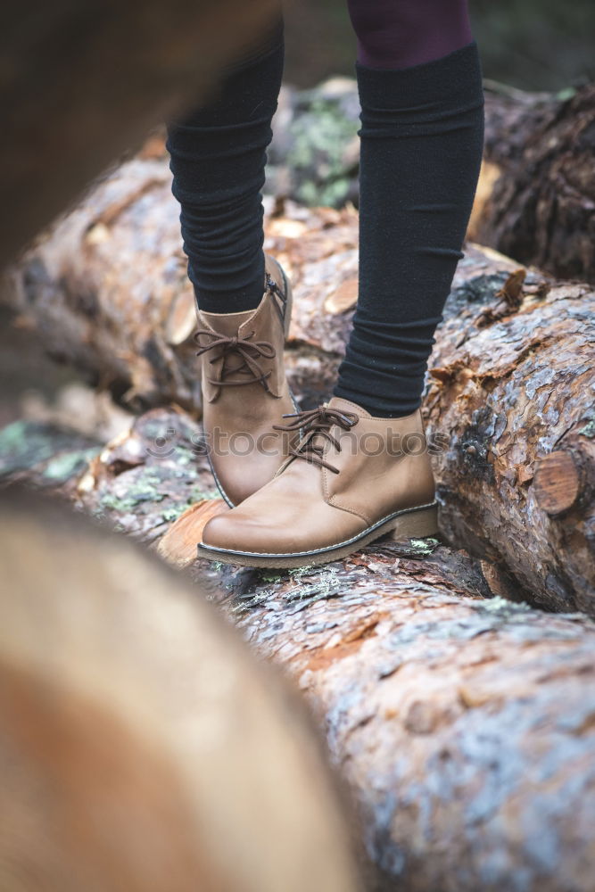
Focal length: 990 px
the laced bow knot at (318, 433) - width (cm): 7.9
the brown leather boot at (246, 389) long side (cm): 27.4
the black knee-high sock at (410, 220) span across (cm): 10.0
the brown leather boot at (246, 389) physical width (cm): 9.7
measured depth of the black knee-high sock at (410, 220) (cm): 93.6
